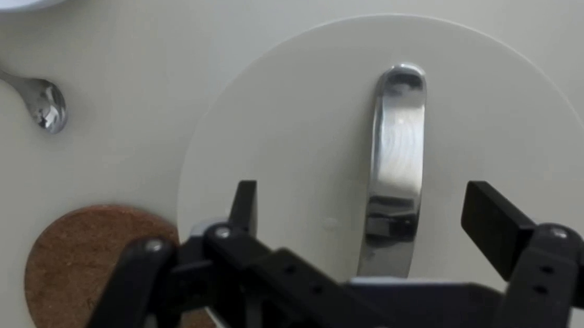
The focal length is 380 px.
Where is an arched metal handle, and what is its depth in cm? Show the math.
Location: (399, 146)
Edges: (370, 168), (422, 174)
Apparent size = sqrt((422 - 370)^2 + (174 - 168)^2) = 52 px
Actual size ≈ 2.0 cm
Depth = focal length * actual size / apparent size = 380 * 2.0 / 52 = 14.6 cm
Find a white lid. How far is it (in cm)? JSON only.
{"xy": [305, 141], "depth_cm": 17.5}
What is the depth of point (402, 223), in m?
0.146
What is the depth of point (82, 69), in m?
0.312
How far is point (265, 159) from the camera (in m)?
0.178
